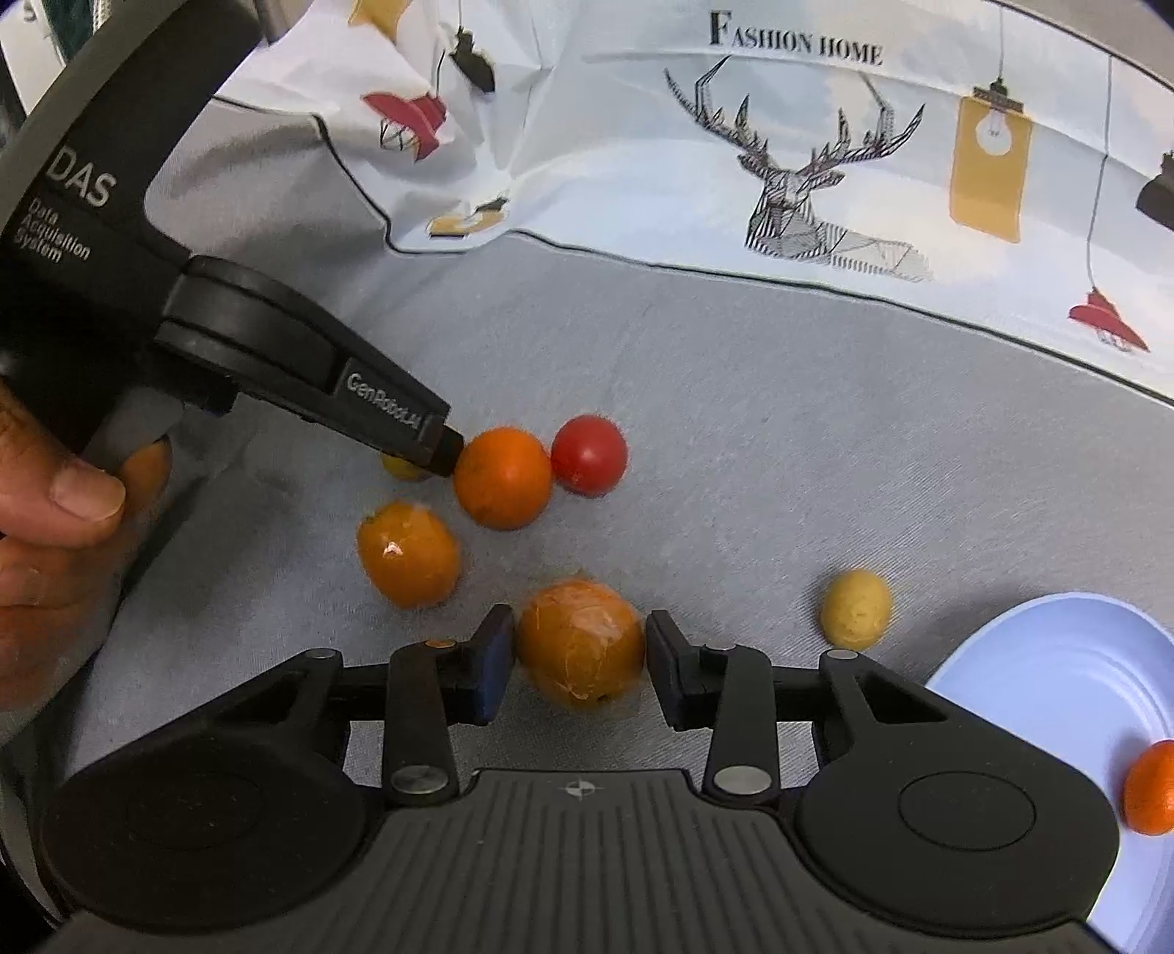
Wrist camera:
<question>gripper aperture needed for the red tomato? A rough figure will do.</question>
<answer>approximately 3 cm</answer>
<question>Find the true width of the orange fruit at (503, 475). A rough figure will do.</question>
<answer>approximately 4 cm</answer>
<question>Edge to edge, how wide is the small orange at (580, 637)? A rough figure will do.</question>
<answer>approximately 3 cm</answer>
<question>The small orange at (580, 637) or the yellow-green fruit at (858, 601), which one's closer?</question>
<answer>the small orange</answer>
<question>How much distance separates the camera from the orange fruit at (503, 475)? A rough figure will do.</question>
<answer>approximately 20 cm</answer>
